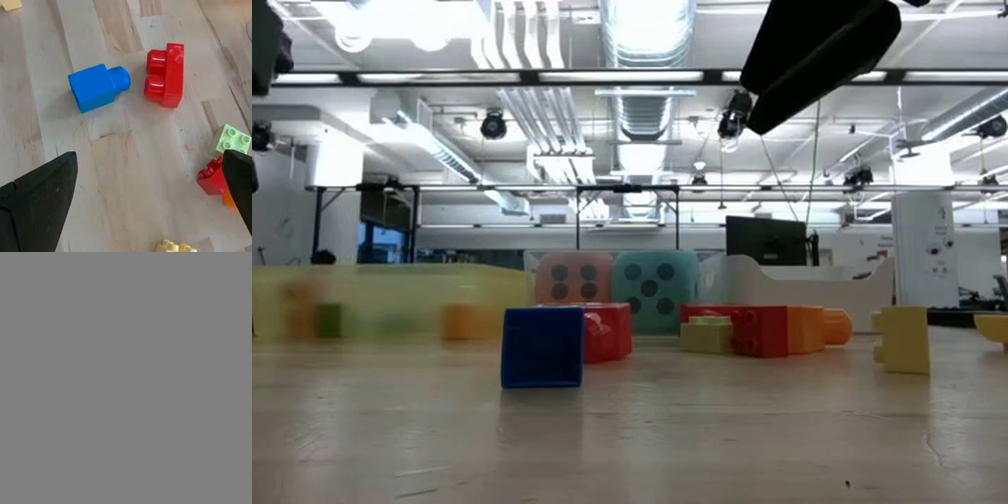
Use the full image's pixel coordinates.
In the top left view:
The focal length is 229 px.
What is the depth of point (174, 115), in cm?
25.4
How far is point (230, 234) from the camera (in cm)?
22.2
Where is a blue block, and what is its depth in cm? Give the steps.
Pixel: (96, 86)
Edge pixels: (73, 94), (128, 73)
Size in pixels = √((128 - 73)² + (94 - 73)²) = 59 px
Real size ≈ 5.9 cm
Distance from the camera = focal length × real size / size in pixels = 229 × 5.9 / 59 = 22.9 cm
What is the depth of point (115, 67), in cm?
23.7
